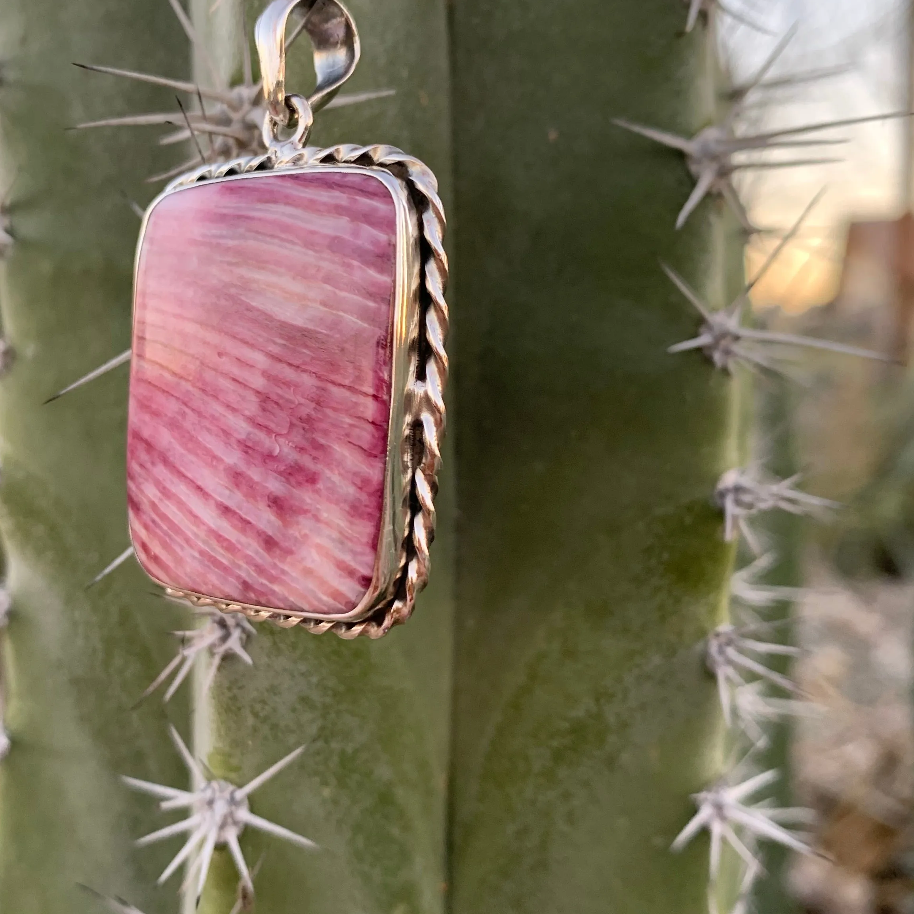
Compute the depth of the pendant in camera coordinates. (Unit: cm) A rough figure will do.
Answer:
About 14 cm.
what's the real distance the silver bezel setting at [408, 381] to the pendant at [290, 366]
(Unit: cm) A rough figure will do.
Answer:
About 1 cm.
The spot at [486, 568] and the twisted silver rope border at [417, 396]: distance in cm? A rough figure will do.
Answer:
About 3 cm.
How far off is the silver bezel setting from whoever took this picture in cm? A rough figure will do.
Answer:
About 14 cm.
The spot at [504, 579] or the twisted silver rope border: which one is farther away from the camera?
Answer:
The spot at [504, 579].
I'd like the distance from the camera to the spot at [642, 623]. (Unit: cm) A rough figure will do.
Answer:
About 16 cm.
